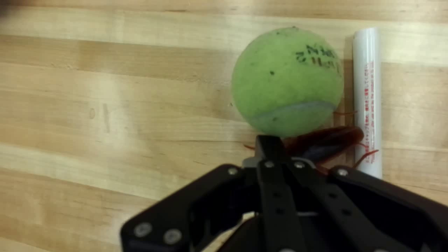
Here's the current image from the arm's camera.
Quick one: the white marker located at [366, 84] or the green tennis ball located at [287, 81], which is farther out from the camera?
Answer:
The white marker.
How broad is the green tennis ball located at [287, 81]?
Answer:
My estimate is 6.0 centimeters.
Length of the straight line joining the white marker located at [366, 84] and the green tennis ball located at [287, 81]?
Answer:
Around 6.9 centimeters, point to point.
